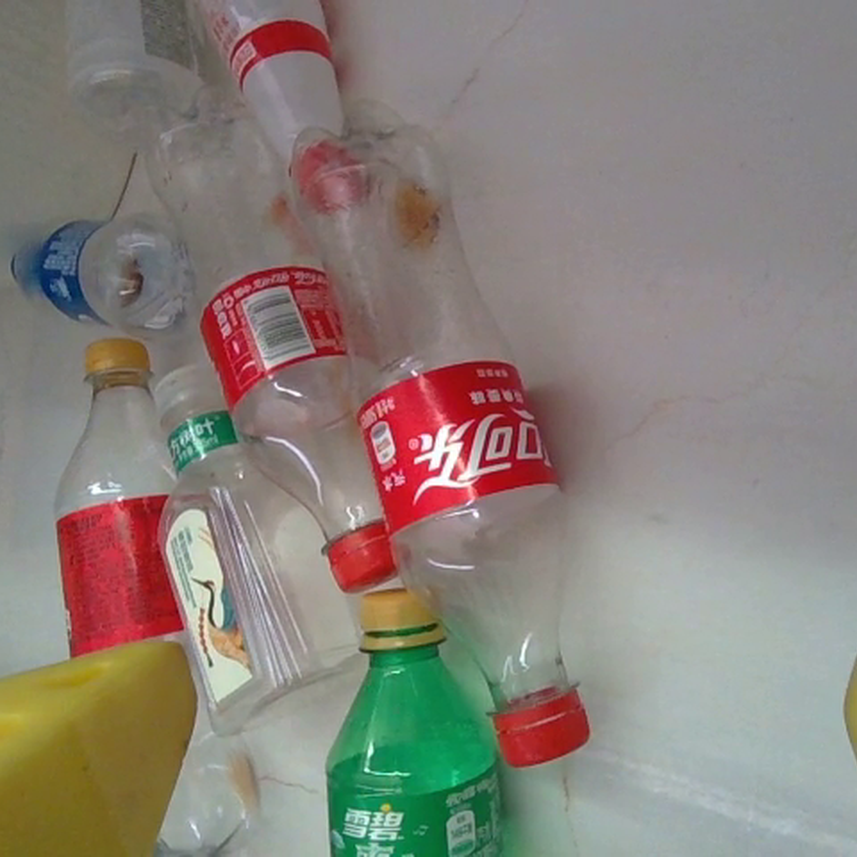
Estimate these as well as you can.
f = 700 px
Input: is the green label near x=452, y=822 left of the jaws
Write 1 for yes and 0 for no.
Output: 1
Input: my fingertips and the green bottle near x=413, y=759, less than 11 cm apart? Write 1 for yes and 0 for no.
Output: 0
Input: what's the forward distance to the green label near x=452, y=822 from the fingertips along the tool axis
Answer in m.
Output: The axial distance from the jaws to the green label near x=452, y=822 is 0.078 m.
